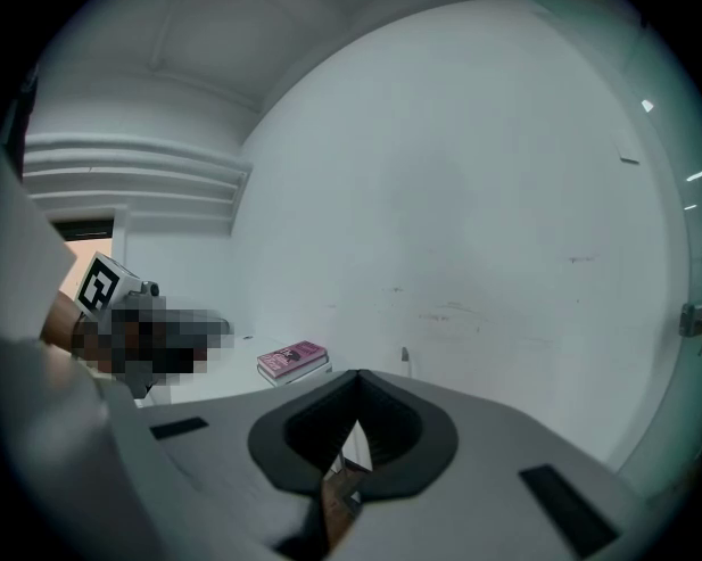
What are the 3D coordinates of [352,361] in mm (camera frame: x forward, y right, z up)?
(639, 3, -319)

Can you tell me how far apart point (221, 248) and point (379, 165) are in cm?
159.8

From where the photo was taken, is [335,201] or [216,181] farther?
[216,181]

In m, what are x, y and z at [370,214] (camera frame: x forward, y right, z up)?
(0.551, 0.064, 0.221)

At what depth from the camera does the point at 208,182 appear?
110.5 cm

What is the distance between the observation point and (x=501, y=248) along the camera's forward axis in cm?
33.9

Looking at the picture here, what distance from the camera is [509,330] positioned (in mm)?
332

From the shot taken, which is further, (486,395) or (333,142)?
(333,142)

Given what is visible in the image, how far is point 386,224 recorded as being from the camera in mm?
521

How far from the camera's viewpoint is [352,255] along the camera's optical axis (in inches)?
23.85

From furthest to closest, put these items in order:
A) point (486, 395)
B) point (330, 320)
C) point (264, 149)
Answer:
point (264, 149) > point (330, 320) > point (486, 395)

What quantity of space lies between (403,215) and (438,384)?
1.731 feet

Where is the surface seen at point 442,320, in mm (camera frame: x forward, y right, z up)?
(439, 254, -111)

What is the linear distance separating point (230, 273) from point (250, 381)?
1.253 meters

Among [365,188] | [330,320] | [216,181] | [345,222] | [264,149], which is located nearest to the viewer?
[365,188]

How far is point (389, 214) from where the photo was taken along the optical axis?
1.675 ft

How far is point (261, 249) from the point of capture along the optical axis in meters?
1.019

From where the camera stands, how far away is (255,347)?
2.957 feet

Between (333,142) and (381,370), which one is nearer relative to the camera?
(381,370)

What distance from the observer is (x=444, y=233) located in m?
0.421

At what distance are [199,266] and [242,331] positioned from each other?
707 millimetres

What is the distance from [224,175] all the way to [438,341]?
1.826 meters

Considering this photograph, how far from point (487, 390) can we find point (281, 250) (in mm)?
1029
